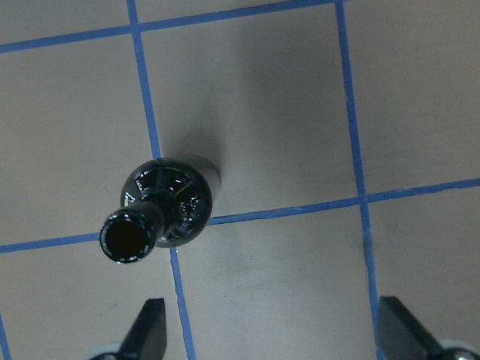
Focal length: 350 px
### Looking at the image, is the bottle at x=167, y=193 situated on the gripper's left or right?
left

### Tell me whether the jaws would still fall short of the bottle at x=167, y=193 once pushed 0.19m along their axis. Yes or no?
no

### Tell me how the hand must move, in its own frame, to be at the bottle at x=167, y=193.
left 0.065m, up 0.040m, forward 0.089m

